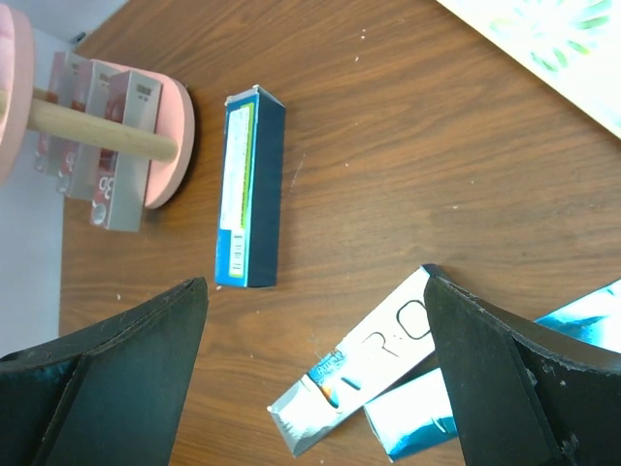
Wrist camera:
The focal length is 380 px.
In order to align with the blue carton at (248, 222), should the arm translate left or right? left
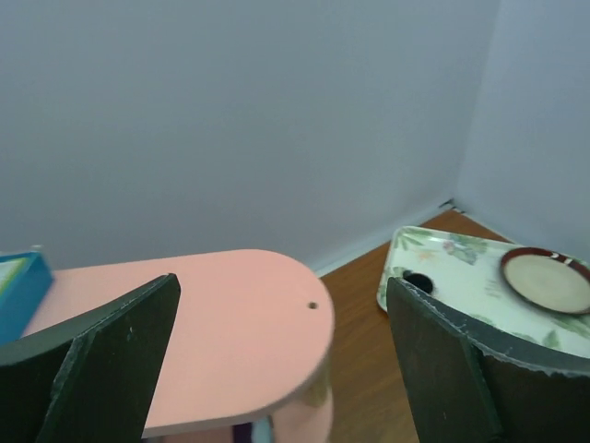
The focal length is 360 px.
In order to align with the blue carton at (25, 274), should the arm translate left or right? left
